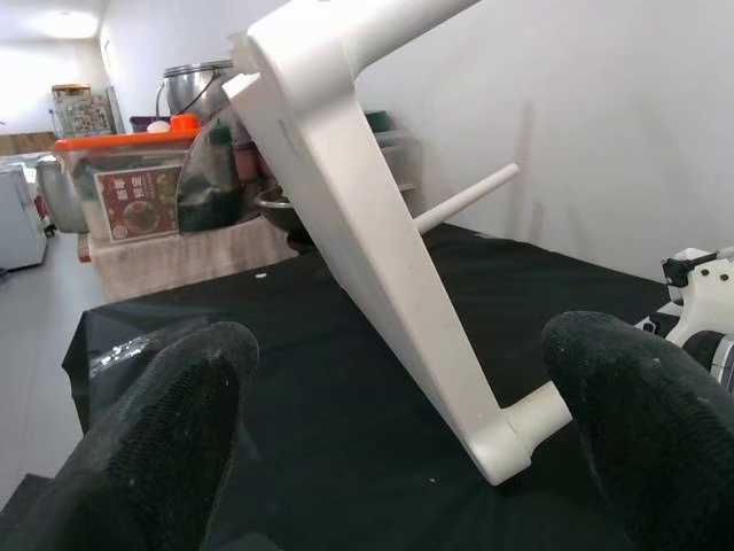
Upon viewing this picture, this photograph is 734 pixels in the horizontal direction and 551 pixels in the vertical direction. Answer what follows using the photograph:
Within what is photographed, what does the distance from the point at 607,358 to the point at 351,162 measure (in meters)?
0.224

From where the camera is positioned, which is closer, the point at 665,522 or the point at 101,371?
the point at 665,522

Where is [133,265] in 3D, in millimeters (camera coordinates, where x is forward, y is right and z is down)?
(1271, -657, -21)

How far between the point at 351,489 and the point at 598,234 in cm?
66.9

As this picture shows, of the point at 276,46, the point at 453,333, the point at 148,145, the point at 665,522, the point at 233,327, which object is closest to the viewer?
the point at 665,522

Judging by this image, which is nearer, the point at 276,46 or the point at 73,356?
the point at 276,46

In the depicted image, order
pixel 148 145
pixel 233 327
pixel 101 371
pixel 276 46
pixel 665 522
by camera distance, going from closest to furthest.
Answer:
1. pixel 665 522
2. pixel 233 327
3. pixel 276 46
4. pixel 101 371
5. pixel 148 145

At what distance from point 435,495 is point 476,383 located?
0.098m

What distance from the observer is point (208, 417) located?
76 millimetres

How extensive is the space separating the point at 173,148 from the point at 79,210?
327 mm

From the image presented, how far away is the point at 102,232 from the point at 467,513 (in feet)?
4.085

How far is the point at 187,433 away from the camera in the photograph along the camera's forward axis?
71 millimetres

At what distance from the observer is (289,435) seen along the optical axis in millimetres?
464

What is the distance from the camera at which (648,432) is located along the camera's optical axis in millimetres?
71

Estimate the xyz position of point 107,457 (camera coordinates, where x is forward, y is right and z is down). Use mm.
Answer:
(62, -36, 25)

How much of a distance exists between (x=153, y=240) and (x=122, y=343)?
0.660 m

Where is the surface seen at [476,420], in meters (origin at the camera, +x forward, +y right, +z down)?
(0.396, 0.088, 0.125)

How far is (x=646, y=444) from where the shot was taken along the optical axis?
0.071 meters

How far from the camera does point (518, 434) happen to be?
399 millimetres

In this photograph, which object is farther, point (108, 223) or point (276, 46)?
point (108, 223)

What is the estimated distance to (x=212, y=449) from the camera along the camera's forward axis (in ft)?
0.254

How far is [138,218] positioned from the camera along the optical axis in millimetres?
1275

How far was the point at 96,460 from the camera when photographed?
0.204ft
